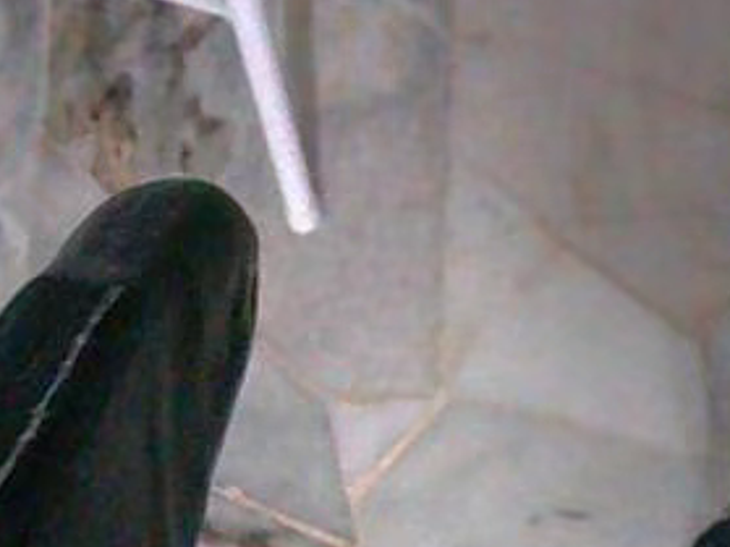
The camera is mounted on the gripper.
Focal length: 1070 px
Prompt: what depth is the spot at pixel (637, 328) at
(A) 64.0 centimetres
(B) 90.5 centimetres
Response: A

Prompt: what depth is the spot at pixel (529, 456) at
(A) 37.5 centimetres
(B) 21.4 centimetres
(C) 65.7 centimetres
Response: C

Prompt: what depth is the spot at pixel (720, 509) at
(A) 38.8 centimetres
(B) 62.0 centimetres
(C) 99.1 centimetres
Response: B

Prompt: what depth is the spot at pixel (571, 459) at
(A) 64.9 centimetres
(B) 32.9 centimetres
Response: A

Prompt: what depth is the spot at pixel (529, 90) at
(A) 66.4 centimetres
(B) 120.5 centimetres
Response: A

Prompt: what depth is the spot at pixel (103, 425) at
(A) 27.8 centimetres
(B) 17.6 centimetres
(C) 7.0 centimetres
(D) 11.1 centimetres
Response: C

